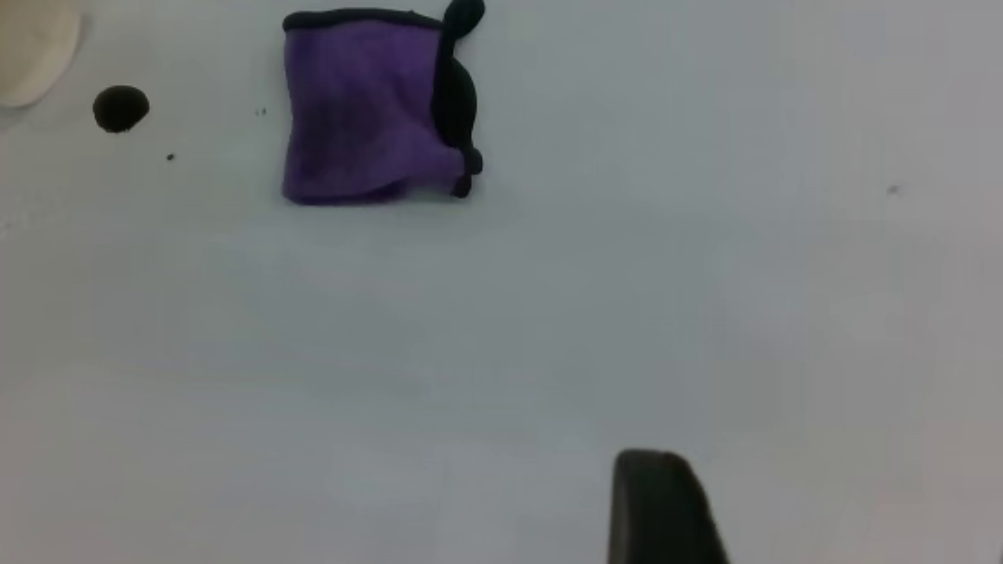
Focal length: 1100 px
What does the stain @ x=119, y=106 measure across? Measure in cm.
2.8 cm

